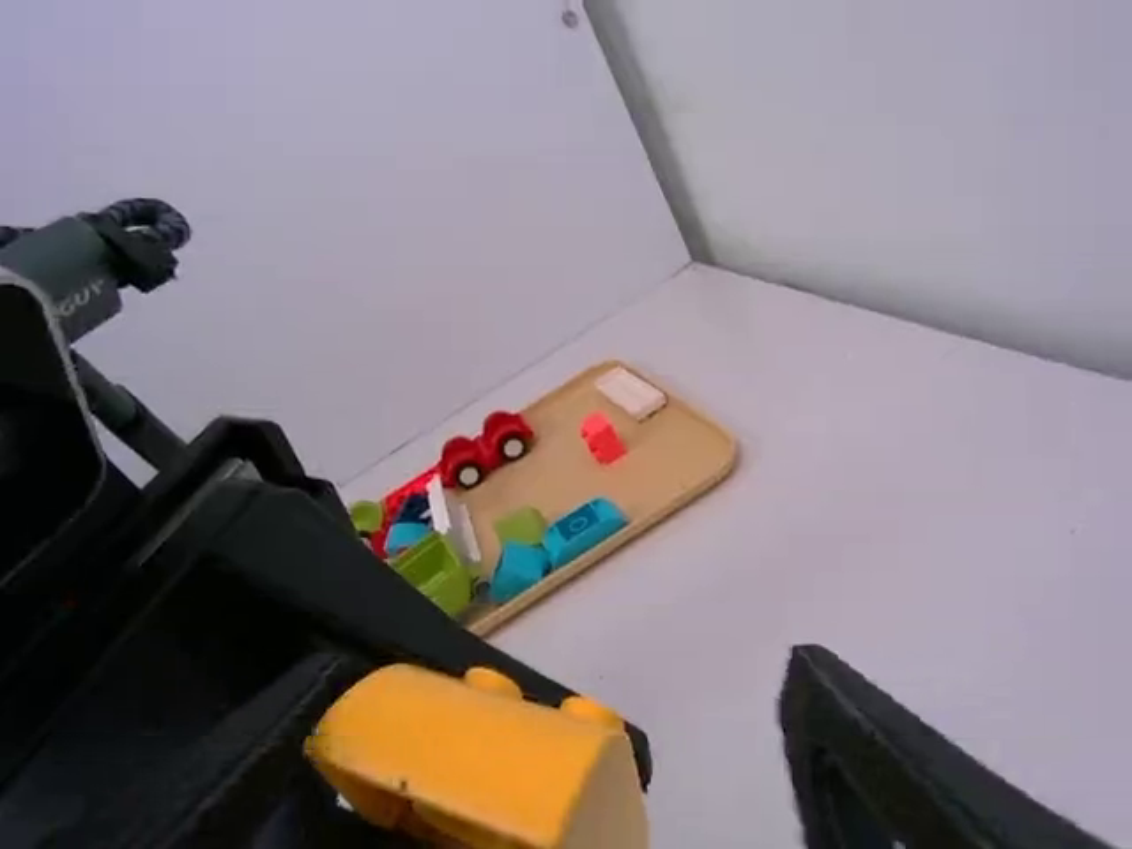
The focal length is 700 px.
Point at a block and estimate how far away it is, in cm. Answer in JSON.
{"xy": [467, 752], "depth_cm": 7.7}
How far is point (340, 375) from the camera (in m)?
0.77
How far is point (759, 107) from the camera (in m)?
0.62
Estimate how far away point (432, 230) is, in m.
0.75
